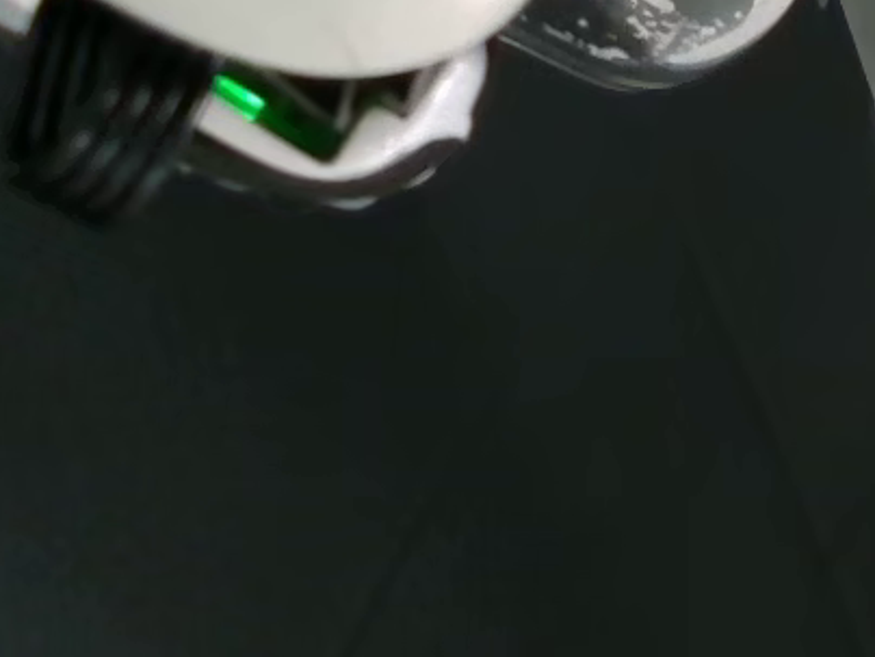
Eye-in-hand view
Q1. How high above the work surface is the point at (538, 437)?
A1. 0 mm

